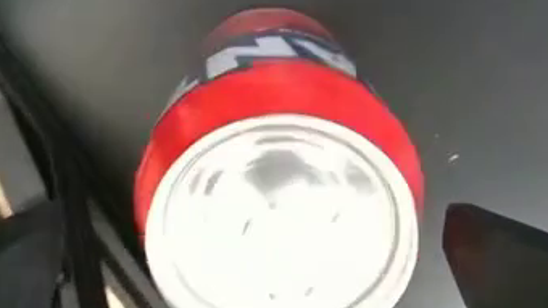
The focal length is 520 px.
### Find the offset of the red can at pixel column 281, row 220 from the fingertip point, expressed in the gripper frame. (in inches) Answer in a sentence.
Getting the fingertips onto the red can at pixel column 281, row 220 requires moving 0.2 inches right, 0.1 inches up and 0.1 inches back.

